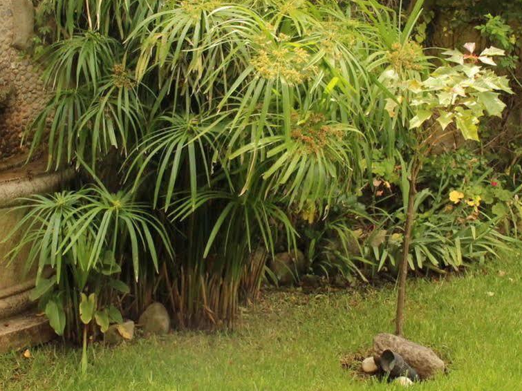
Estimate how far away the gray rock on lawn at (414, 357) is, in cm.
392.0
